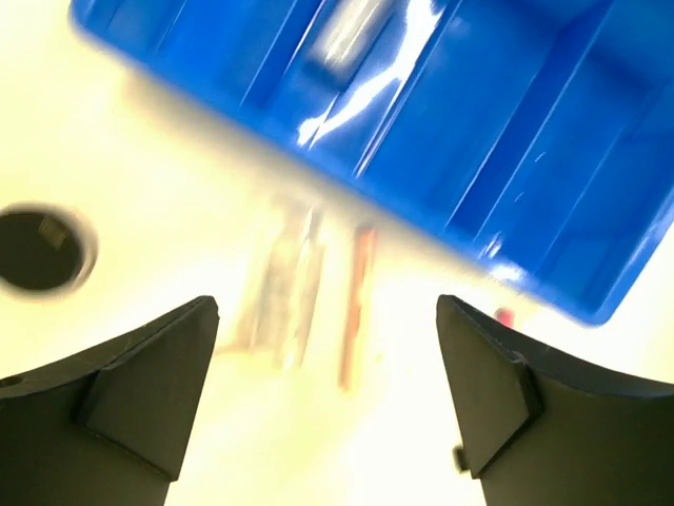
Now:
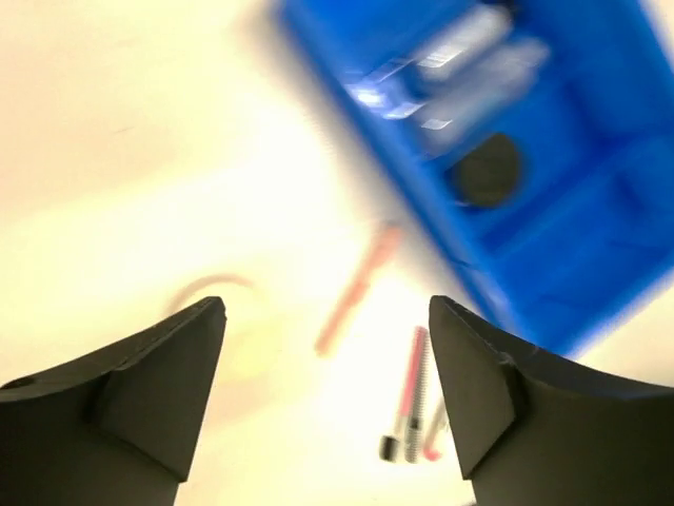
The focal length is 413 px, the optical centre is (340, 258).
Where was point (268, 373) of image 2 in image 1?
[299, 430]
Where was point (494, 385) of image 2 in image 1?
on the gripper
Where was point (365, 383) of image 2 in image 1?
[405, 403]
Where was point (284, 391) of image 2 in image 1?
[324, 442]
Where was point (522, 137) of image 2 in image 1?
[468, 74]
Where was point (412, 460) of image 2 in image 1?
hidden
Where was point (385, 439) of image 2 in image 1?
[452, 452]
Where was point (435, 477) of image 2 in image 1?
hidden
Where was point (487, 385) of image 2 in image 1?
on the gripper
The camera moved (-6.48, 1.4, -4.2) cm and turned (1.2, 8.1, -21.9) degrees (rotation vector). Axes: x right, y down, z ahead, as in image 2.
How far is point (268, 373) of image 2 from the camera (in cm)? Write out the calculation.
Match in image 1: (299, 430)
Lens distortion: small
Without the rotation = (299, 430) rotated by (-1.2, -8.1, 21.9) degrees = (173, 406)
Shift in x = 173 - 268 = -95 px
Pixels from centre = 173 - 340 = -167 px
Depth = (focal length * move right - pixels from centre * move ahead) / shift = (413 * (-6.48) - (-167) * (-4.2)) / (-95) = (-2676.24 - 701.4) / (-95) = -3377.64 / (-95) = 35.6 cm
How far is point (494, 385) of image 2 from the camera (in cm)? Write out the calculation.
Match in image 1: it moves with the camera, so can't triangulate
Estimated depth ~ 8.6 cm
